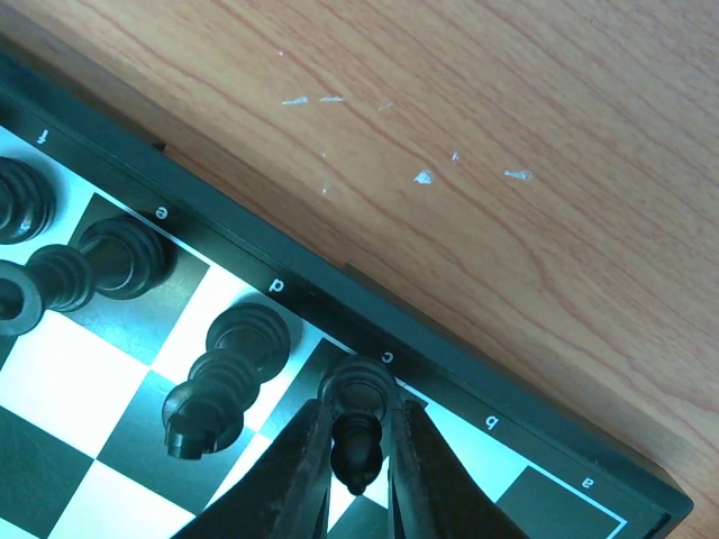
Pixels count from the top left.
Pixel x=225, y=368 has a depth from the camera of 3.1 inches.
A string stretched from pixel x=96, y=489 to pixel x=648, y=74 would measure 7.0 inches.
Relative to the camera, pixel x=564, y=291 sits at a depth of 4.7 inches.
